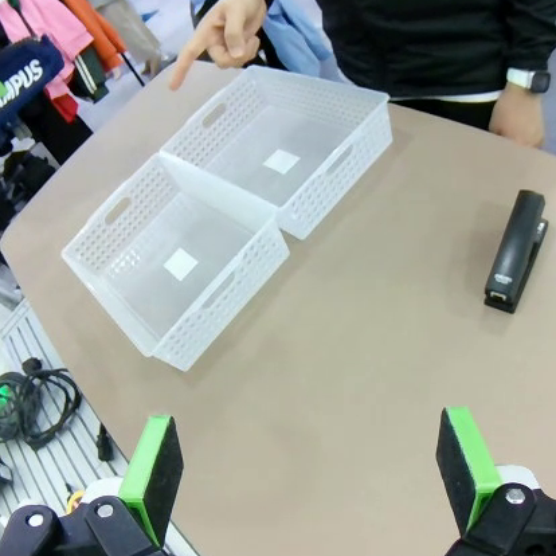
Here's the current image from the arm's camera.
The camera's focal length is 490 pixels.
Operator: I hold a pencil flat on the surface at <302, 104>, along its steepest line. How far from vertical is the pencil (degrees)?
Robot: 14
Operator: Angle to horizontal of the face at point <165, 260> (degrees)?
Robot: 1
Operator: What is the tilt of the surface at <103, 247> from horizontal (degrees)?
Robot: 79
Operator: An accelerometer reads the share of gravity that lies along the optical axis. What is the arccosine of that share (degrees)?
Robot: 41
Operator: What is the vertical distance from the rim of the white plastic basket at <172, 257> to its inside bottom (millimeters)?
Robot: 72
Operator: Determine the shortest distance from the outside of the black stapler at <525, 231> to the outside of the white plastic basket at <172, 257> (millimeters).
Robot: 233
